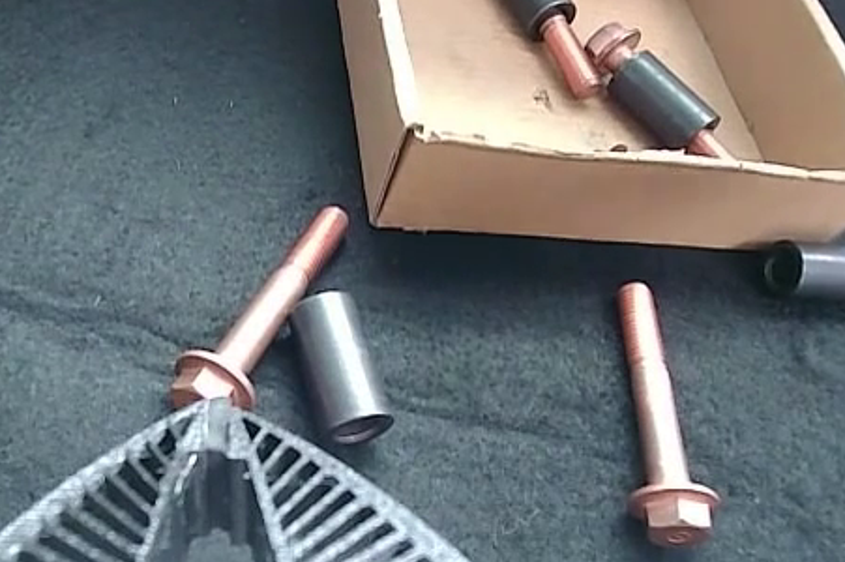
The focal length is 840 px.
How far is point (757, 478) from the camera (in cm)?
22.2
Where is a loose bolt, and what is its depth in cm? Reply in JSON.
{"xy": [266, 311], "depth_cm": 23.1}
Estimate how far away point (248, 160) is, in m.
0.280
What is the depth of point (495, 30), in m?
0.352
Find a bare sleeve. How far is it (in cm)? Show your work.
Position in the image: (341, 366)
Endpoints: (311, 294), (361, 441)
Span in pixels = √((361 - 311)² + (441 - 294)²) = 155 px
Real span ≈ 4.3 cm
Depth = focal length · real span / span in pixels = 840 · 4.3 / 155 = 23.3 cm
